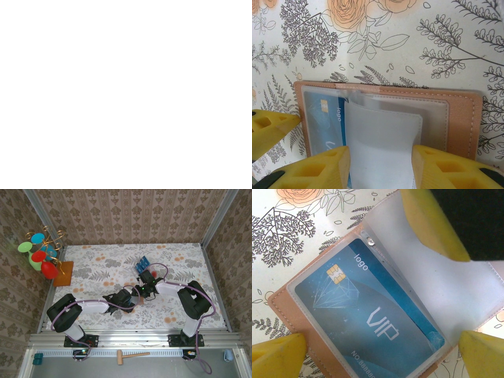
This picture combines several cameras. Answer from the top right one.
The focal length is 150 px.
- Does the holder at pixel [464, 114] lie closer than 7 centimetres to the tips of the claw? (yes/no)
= yes
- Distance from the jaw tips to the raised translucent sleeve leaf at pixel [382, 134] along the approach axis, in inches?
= 0.6
